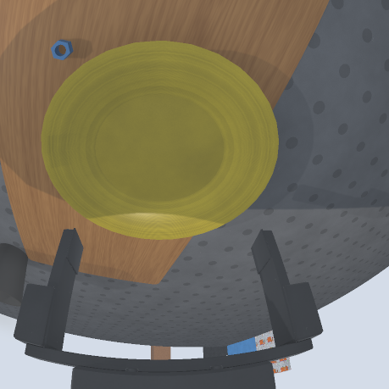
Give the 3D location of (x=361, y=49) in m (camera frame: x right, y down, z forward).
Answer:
(0.143, -0.117, 0.130)

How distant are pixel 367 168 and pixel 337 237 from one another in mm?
147

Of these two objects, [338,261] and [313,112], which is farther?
[338,261]

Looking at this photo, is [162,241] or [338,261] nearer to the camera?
[162,241]

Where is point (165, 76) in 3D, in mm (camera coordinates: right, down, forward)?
(-17, -76, 135)

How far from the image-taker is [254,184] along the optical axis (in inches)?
7.87

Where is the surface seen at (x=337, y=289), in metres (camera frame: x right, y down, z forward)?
(0.438, 0.281, 0.566)

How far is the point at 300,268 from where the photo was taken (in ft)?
1.280

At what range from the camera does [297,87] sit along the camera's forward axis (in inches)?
6.19

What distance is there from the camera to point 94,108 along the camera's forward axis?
145 millimetres

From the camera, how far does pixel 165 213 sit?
0.229 m

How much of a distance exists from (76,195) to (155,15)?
0.526ft

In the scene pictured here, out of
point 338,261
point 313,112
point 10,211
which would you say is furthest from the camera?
point 338,261

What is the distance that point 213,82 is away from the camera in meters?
0.138

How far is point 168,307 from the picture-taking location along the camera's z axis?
47.4 centimetres

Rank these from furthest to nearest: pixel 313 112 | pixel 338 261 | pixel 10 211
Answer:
pixel 338 261, pixel 10 211, pixel 313 112

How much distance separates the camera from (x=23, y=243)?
267 mm

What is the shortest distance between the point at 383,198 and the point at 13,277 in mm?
556

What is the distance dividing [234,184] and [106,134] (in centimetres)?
11.8

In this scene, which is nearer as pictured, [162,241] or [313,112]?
[313,112]

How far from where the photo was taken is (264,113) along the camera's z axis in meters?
0.150

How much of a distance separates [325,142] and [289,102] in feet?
0.204

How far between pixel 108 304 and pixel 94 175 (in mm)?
382
